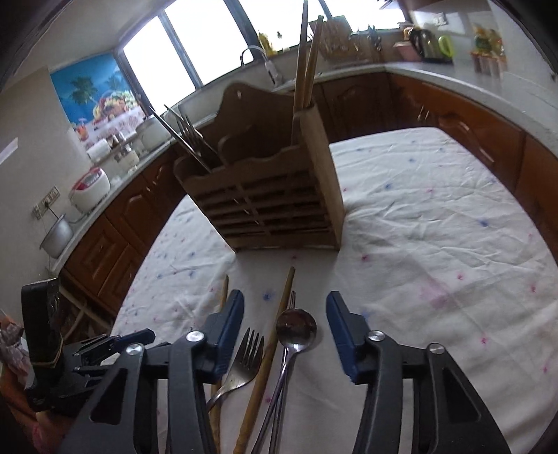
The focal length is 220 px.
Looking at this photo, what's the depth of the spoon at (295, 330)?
15.5cm, roughly.

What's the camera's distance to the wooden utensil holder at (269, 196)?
It's about 19.1cm away.

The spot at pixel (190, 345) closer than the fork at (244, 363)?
yep

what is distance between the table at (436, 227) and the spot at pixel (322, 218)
It's about 12.4cm.

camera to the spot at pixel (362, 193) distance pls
Estimated at 26.0cm.

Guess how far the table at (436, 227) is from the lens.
Approximately 18.1cm.

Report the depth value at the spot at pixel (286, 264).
The depth is 22.8cm.

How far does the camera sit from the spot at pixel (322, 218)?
Somewhere near 19.3cm.

